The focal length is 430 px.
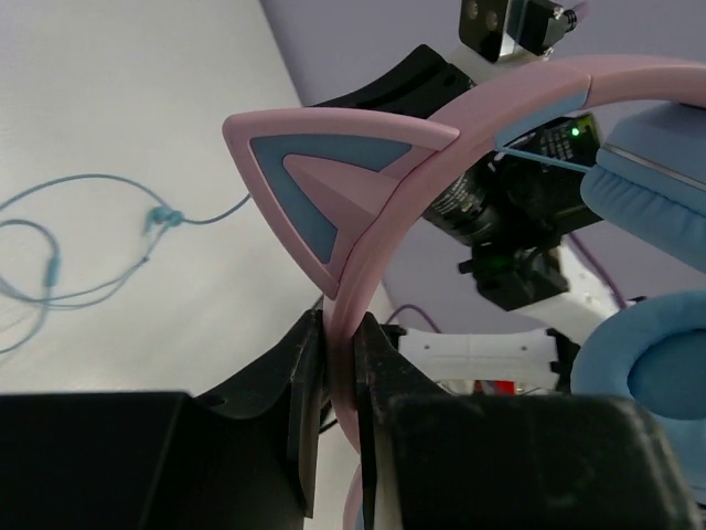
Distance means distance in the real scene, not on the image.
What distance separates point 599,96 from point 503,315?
2.615 feet

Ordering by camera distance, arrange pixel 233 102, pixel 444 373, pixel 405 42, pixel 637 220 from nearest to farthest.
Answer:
1. pixel 637 220
2. pixel 444 373
3. pixel 233 102
4. pixel 405 42

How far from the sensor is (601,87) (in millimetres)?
98

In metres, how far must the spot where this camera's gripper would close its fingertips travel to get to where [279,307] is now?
0.475

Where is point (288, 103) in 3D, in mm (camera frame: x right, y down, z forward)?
(-115, -285, 730)

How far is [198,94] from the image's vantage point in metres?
0.543

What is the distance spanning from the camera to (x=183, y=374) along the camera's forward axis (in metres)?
0.452

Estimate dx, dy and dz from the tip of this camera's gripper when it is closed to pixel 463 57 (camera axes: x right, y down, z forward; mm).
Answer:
(70, -143, 105)

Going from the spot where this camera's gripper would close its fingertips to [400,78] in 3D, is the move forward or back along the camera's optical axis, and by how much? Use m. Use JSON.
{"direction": "forward", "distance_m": 0.089}

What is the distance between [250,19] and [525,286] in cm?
61.1

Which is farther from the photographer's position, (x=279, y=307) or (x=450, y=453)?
(x=279, y=307)

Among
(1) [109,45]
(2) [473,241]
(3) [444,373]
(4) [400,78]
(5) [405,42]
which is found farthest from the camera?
(5) [405,42]

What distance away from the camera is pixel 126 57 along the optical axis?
1.502 ft

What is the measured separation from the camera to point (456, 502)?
0.029 metres

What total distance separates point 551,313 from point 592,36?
42.8cm

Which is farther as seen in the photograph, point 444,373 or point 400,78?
point 444,373

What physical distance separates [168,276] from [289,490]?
0.427m

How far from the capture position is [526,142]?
0.895ft

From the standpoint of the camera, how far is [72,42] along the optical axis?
408mm

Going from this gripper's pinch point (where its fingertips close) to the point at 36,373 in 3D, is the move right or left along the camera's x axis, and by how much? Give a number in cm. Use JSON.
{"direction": "left", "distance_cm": 24.4}

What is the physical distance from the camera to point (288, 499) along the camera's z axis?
0.248ft

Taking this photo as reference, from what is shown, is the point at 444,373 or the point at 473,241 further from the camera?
the point at 444,373

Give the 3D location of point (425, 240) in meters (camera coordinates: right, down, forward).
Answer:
(0.132, -0.060, 0.827)

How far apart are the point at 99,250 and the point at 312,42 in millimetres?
510

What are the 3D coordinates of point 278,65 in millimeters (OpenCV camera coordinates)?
(-131, -346, 723)

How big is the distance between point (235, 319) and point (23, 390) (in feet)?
0.767

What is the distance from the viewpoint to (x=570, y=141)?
0.257 meters
